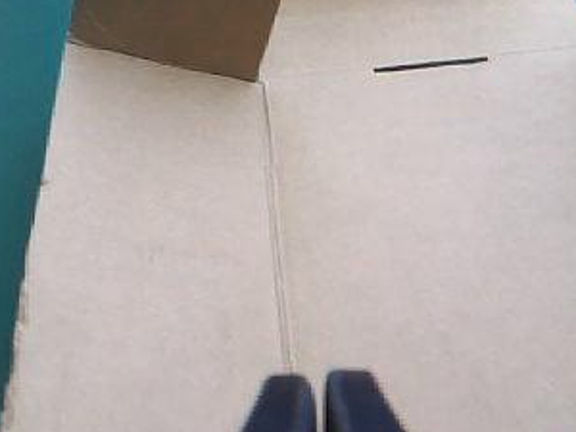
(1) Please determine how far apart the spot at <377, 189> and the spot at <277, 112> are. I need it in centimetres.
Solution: 7.3 cm
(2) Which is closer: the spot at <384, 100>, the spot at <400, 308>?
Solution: the spot at <400, 308>
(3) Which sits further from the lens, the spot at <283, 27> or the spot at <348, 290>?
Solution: the spot at <283, 27>
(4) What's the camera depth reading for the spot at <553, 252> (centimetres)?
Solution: 37.7 cm
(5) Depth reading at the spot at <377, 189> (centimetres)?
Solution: 41.4 cm
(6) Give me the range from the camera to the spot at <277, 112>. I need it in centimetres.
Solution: 45.7 cm
